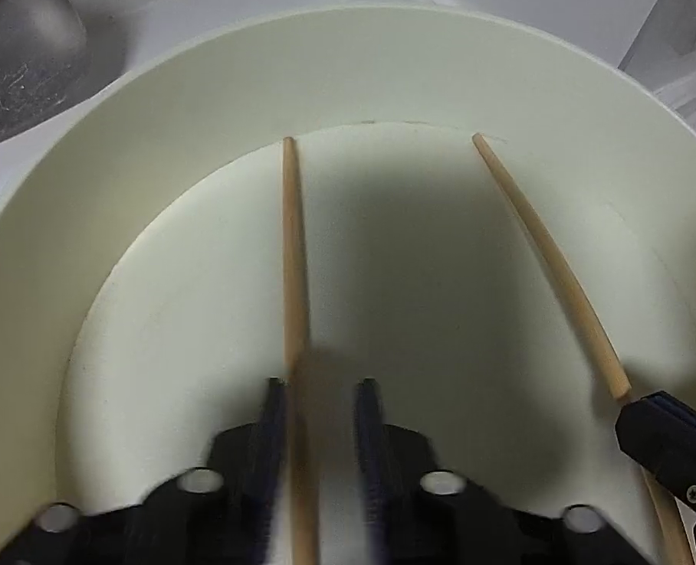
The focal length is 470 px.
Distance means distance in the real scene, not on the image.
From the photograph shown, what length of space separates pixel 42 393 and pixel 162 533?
0.09m

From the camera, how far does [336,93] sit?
0.579 ft

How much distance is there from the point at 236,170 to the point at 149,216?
0.04m

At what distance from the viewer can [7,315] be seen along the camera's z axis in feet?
0.35

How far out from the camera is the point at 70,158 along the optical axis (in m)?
0.12

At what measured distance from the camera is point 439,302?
0.16 meters

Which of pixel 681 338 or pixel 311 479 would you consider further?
pixel 681 338

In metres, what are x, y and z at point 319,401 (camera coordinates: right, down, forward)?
(-0.009, 0.038, 0.145)

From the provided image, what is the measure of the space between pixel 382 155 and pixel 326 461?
12.0cm

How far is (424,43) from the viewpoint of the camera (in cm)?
16.5

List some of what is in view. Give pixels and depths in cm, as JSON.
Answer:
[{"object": "metal spatula", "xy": [6, 62], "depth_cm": 16.9}, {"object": "large cream basin", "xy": [14, 253], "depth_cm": 10.8}]

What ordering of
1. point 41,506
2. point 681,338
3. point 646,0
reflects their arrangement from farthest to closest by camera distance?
1. point 681,338
2. point 646,0
3. point 41,506

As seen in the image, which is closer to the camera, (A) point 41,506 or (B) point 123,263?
(A) point 41,506

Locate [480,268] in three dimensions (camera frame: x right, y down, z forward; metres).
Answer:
(0.050, -0.005, 0.171)

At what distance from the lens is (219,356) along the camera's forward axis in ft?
0.49

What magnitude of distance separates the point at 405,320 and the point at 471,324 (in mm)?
24

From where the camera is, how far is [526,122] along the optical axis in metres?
0.19

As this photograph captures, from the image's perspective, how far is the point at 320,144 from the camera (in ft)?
0.61
